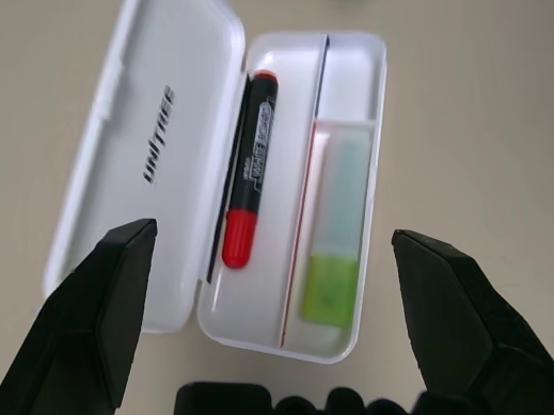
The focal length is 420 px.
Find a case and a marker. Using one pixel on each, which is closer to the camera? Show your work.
Case: pixel (154, 157), depth: about 21.5 cm
Marker: pixel (249, 176), depth: about 24.4 cm
Depths: 21.5 < 24.4
Closer to the camera: case
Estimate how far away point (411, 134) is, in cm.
24.4
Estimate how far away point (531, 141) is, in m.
0.23
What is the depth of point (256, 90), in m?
0.26
